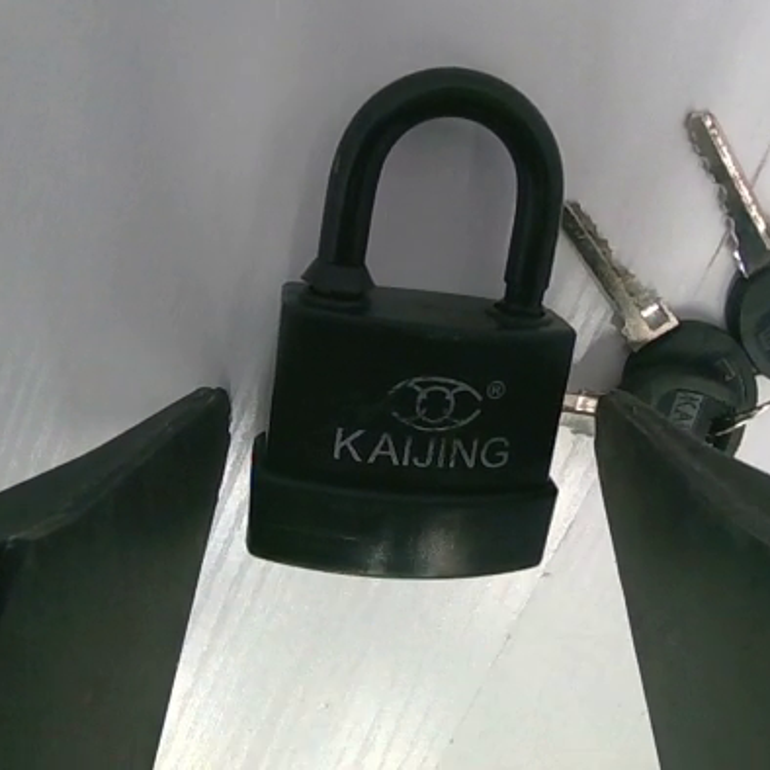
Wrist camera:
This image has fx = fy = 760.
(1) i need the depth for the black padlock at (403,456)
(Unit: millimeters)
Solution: Approximately 130 millimeters.
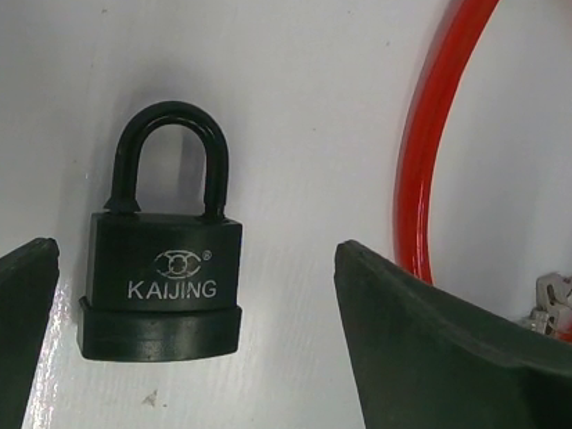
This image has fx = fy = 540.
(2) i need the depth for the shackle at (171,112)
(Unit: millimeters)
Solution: Approximately 185 millimeters.
